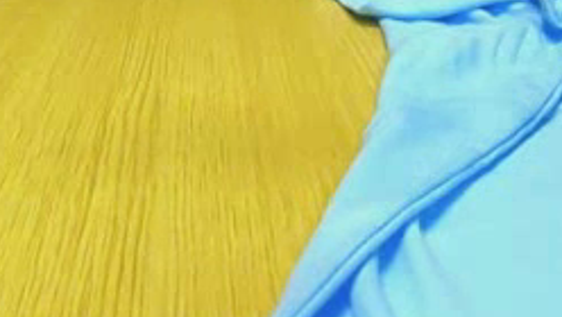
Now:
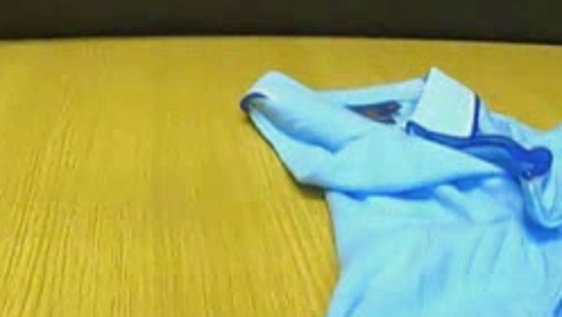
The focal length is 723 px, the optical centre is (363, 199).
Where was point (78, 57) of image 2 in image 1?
out of view
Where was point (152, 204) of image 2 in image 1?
[238, 37]
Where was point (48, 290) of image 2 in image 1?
[155, 86]
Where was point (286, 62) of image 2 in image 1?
out of view
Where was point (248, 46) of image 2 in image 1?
out of view
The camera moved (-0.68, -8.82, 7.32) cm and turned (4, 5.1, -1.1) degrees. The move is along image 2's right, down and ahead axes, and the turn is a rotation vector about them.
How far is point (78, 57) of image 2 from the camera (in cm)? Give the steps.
Match in image 1: out of view, so can't triangulate
Depth ≈ 55.6 cm
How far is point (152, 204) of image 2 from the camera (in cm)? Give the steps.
Match in image 1: (238, 37)
Lens distortion: too large to triangulate
Depth ≈ 35.5 cm
